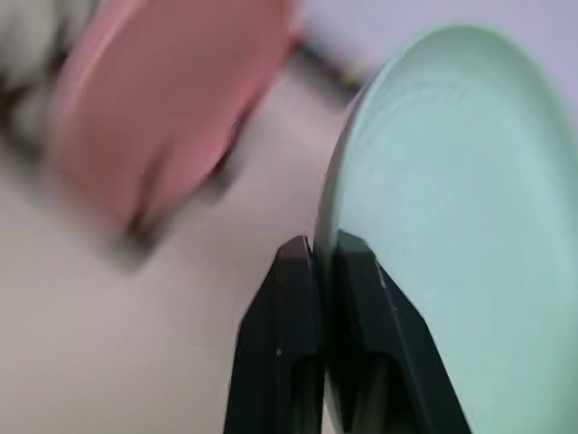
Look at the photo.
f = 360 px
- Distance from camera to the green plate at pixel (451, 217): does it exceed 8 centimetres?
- yes
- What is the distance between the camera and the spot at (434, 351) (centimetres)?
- Estimated at 6.2 centimetres.
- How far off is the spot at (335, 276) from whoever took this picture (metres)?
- Approximately 0.076 metres.
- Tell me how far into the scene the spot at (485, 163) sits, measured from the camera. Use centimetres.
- Roughly 15.6 centimetres.
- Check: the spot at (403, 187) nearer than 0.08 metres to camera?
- no
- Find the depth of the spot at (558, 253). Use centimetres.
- 17.8 centimetres or so.
